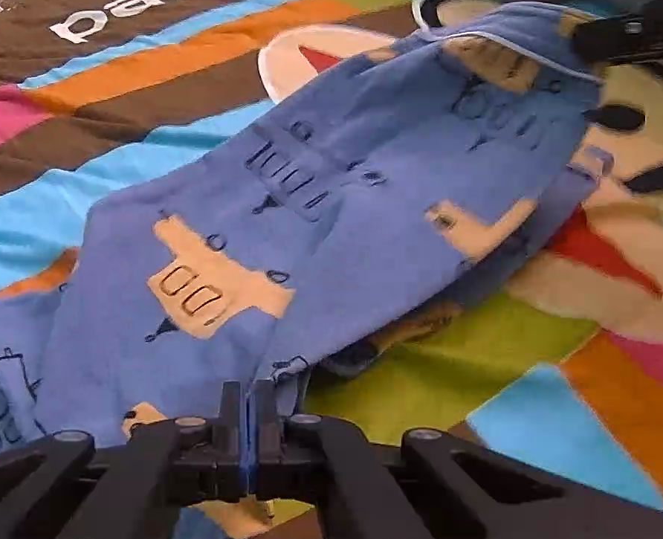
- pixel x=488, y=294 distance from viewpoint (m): 0.233
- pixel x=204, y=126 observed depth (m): 0.321
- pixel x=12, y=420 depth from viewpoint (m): 0.186
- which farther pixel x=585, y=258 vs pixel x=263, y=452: pixel x=585, y=258
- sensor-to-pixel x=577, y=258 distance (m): 0.246
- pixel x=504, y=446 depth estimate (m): 0.182
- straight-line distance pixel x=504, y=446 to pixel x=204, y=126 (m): 0.246
